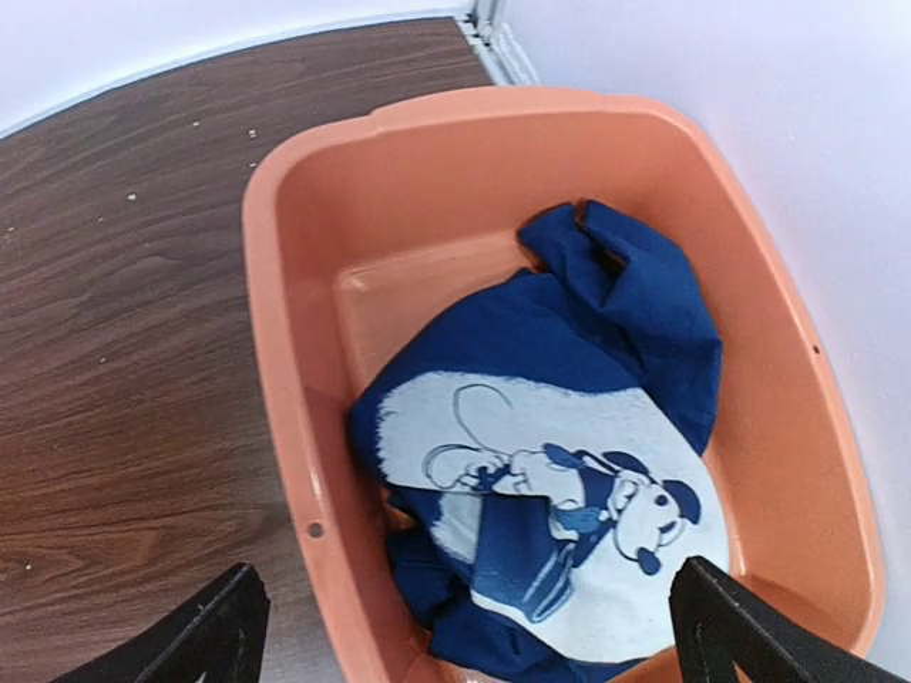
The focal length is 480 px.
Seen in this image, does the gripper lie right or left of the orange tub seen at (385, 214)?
right
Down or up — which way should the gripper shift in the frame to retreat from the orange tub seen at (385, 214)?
down
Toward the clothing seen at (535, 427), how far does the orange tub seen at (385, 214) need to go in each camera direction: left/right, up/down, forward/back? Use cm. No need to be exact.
8 right, then 12 down, then 5 back
